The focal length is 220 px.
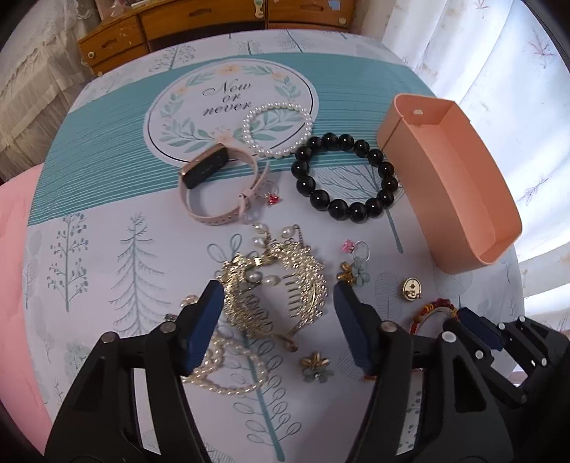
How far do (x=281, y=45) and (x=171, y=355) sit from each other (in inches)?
16.03

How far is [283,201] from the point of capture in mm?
171

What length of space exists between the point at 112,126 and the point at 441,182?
0.364m

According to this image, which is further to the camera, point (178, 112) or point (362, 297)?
point (178, 112)

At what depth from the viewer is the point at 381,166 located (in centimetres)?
17.5

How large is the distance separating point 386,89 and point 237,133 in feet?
0.731

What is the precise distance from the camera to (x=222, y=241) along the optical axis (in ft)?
0.518

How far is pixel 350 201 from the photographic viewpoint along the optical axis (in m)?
0.173

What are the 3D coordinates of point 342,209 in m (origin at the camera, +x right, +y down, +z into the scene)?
(0.047, -0.011, 0.157)

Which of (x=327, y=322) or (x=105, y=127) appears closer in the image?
(x=327, y=322)

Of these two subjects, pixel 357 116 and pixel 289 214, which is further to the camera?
pixel 357 116

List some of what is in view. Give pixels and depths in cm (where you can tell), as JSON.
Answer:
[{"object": "pink smartwatch", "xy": [217, 185], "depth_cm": 17.5}, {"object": "pearl strand", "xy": [227, 370]}, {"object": "small red charm", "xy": [274, 199], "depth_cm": 16.7}, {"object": "pearl bracelet", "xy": [277, 129]}, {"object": "black bead bracelet", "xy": [344, 176]}]

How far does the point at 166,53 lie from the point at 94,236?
0.356 metres

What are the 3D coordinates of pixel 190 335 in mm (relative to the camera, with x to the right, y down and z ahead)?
(-34, 42, 71)

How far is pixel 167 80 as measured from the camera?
9.31 inches

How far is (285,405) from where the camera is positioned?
0.383 ft

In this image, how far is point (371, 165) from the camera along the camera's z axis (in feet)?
0.611

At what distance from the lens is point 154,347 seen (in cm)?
6.0
